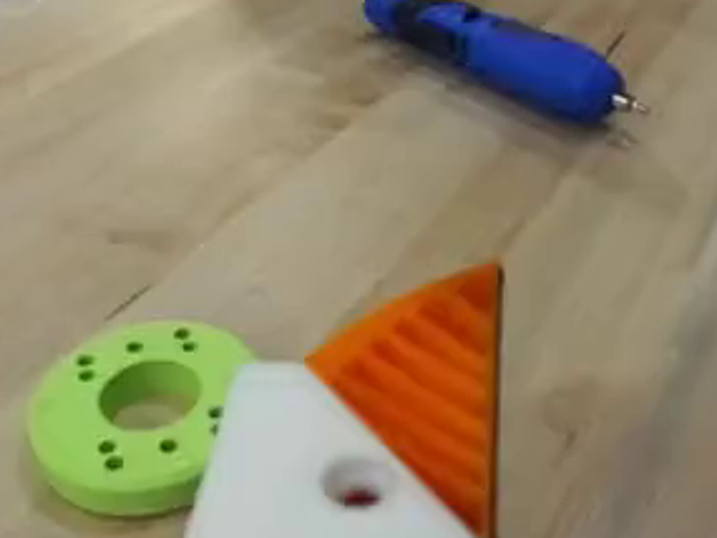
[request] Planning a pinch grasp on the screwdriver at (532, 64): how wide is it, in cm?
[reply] 4.4
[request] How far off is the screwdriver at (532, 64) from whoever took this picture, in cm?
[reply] 57.2
